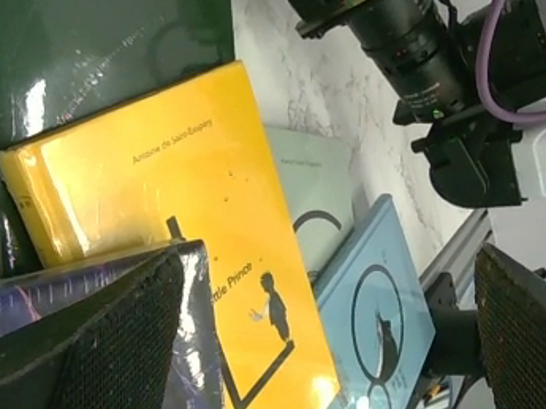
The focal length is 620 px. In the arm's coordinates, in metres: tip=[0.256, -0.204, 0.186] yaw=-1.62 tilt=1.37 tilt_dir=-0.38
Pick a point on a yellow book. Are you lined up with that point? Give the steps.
Yellow book: at (170, 165)
Spot straight below the gripper: (37, 288)
Error right in the picture ≈ 0.062 m
Error up in the picture ≈ 0.062 m
Picture right, in the arm's axes = (cos(yaw), sin(yaw)) = (cos(-1.62), sin(-1.62)) = (-0.049, -0.999)
Picture up, in the arm's axes = (-sin(yaw), cos(yaw)) = (0.999, -0.049)
Move = error right * picture right + error up * picture up = 0.062 * (-0.049, -0.999) + 0.062 * (0.999, -0.049) = (0.059, -0.065) m
Target = tip + move = (0.256, -0.204) + (0.059, -0.065) = (0.315, -0.269) m
Distance to move = sqrt(0.059^2 + (-0.065)^2) = 0.088 m
Lined up (within 0.02 m)? 0.088 >= 0.02, so no
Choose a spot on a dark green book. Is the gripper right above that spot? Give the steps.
Dark green book: at (92, 22)
Spot straight below the gripper: (37, 288)
Error right in the picture ≈ 0.019 m
Error up in the picture ≈ 0.118 m
Picture right, in the arm's axes = (cos(yaw), sin(yaw)) = (cos(-1.62), sin(-1.62)) = (-0.049, -0.999)
Picture up, in the arm's axes = (-sin(yaw), cos(yaw)) = (0.999, -0.049)
Move = error right * picture right + error up * picture up = 0.019 * (-0.049, -0.999) + 0.118 * (0.999, -0.049) = (0.117, -0.025) m
Target = tip + move = (0.256, -0.204) + (0.117, -0.025) = (0.373, -0.229) m
Distance to move = sqrt(0.117^2 + (-0.025)^2) = 0.120 m
Lined up (within 0.02 m)? 0.120 >= 0.02, so no
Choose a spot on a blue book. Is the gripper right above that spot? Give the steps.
Blue book: at (371, 297)
Spot straight below the gripper: (37, 288)
Error right in the picture ≈ 0.302 m
Error up in the picture ≈ 0.028 m
Picture right, in the arm's axes = (cos(yaw), sin(yaw)) = (cos(-1.62), sin(-1.62)) = (-0.049, -0.999)
Picture up, in the arm's axes = (-sin(yaw), cos(yaw)) = (0.999, -0.049)
Move = error right * picture right + error up * picture up = 0.302 * (-0.049, -0.999) + 0.028 * (0.999, -0.049) = (0.013, -0.303) m
Target = tip + move = (0.256, -0.204) + (0.013, -0.303) = (0.269, -0.507) m
Distance to move = sqrt(0.013^2 + (-0.303)^2) = 0.303 m
Lined up (within 0.02 m)? 0.303 >= 0.02, so no
